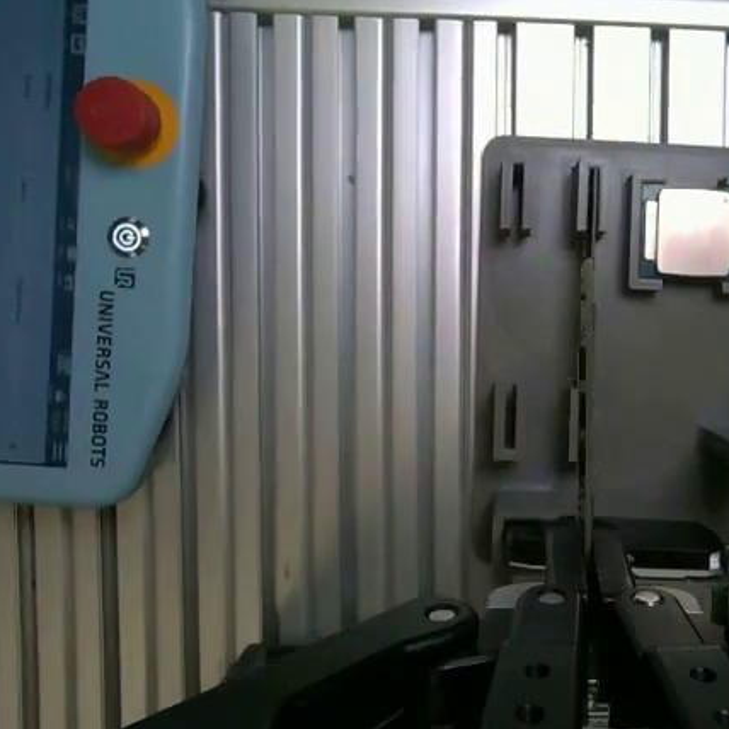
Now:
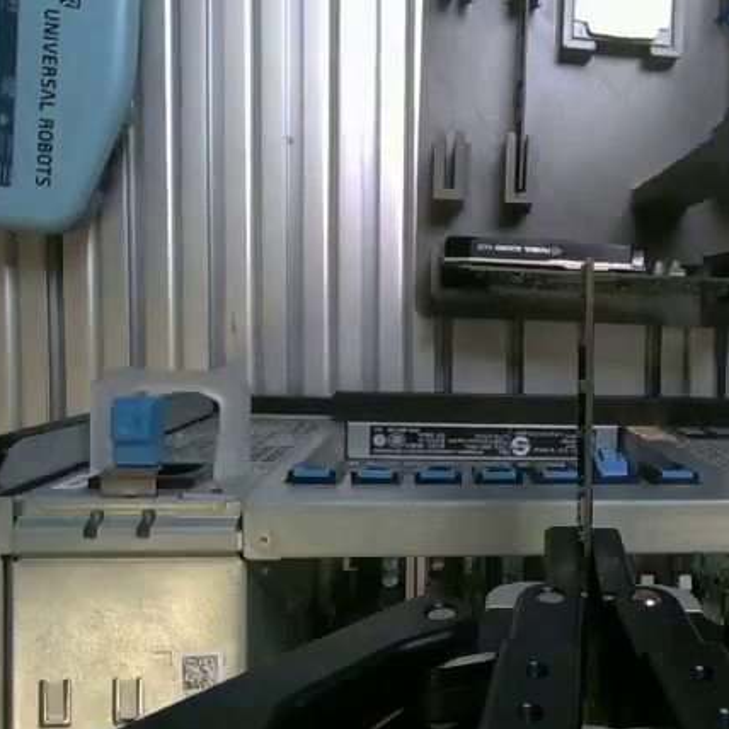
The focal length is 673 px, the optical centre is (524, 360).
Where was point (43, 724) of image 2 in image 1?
out of view
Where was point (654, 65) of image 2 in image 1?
[725, 296]
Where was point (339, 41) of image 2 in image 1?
[393, 278]
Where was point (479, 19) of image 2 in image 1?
[539, 256]
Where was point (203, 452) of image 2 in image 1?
out of view
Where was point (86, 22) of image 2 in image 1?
[139, 303]
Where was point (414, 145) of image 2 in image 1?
[470, 382]
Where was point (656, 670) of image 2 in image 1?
on the gripper
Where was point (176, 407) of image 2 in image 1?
hidden
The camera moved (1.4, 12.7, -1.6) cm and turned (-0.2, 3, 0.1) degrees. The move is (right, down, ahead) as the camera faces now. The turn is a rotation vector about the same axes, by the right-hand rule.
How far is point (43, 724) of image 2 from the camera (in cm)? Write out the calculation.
Match in image 1: out of view, so can't triangulate
Estimated depth ≈ 19.3 cm
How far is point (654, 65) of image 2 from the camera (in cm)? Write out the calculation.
Match in image 1: (725, 296)
Lens distortion: small
Without the rotation = (725, 296) rotated by (0.2, -3, -0.1) degrees = (687, 294)
Parallax in y = 294 - 65 = 229 px
Pixels from centre = 294 - 360 = -66 px
Depth = (focal length * move down - pixels from centre * move ahead) / parallax = (673 * 12.7 - (-66) * (-1.6)) / 229 = (8547.1 - 105.6) / 229 = 8441.5 / 229 = 36.9 cm
